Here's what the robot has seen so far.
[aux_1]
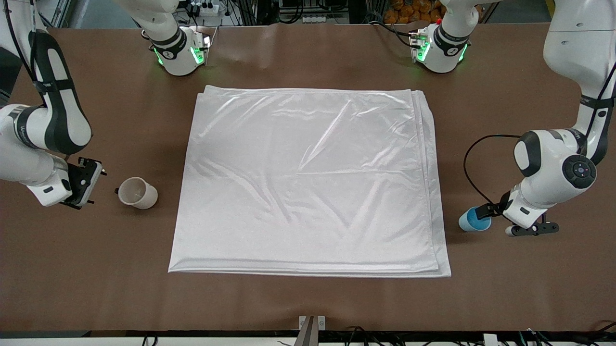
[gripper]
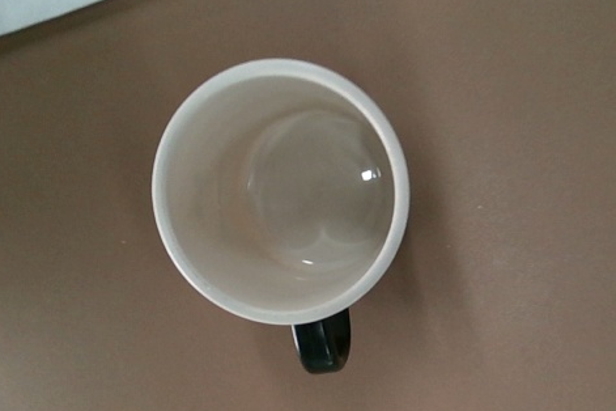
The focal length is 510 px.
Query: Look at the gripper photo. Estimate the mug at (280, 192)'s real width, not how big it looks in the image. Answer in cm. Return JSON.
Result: {"estimate_cm": 10.0}
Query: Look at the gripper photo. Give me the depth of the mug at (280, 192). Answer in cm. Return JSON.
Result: {"estimate_cm": 27.0}
